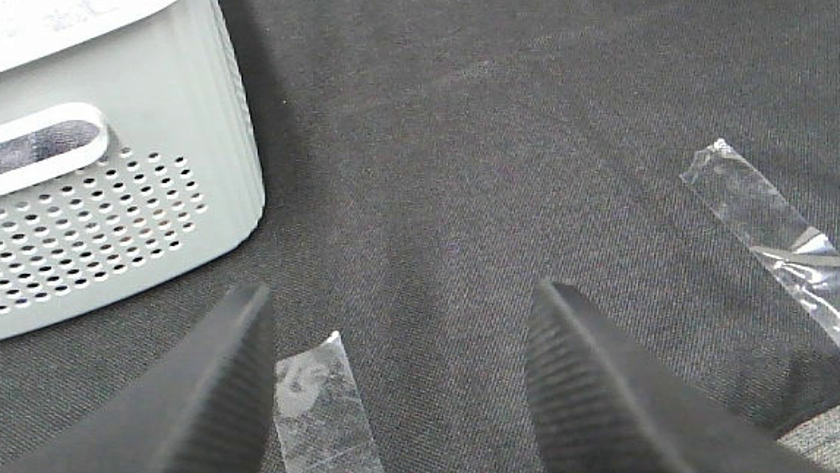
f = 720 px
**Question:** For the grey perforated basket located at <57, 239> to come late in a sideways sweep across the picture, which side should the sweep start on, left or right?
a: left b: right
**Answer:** b

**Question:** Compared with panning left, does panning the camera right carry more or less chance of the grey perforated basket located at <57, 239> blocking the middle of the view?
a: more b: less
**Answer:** b

